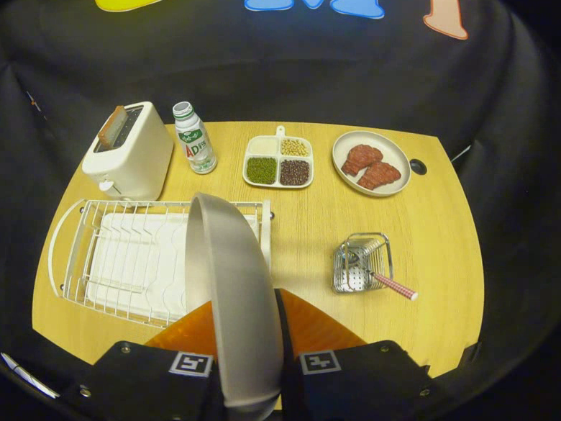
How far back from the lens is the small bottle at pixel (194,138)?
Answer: 40.5 cm
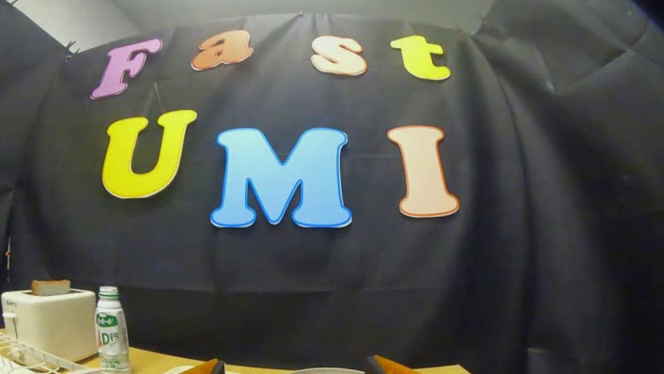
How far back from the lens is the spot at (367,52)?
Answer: 98.8 cm
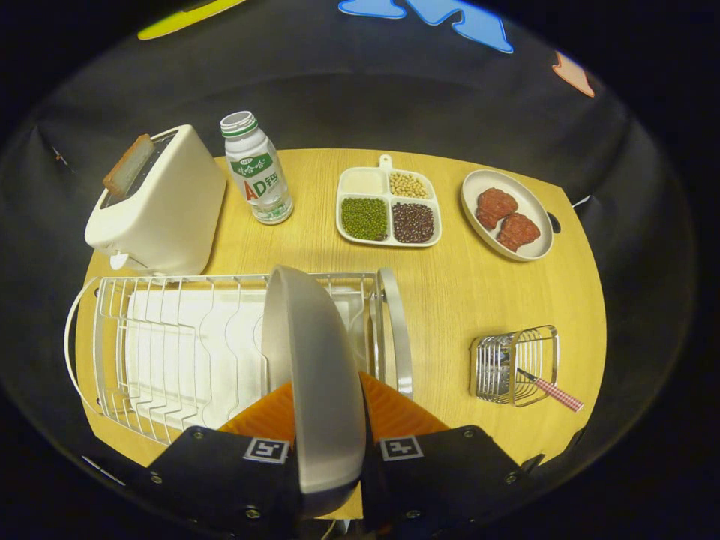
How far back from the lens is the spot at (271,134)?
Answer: 39.8 cm
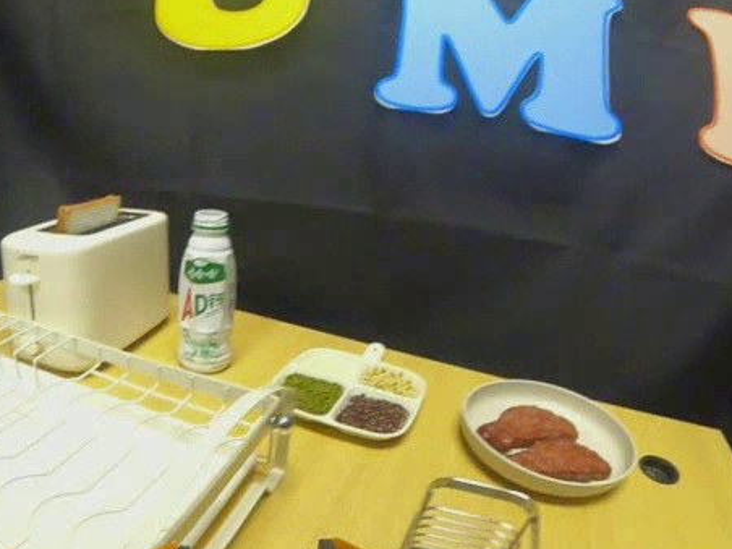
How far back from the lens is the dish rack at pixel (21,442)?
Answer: 36.7 cm
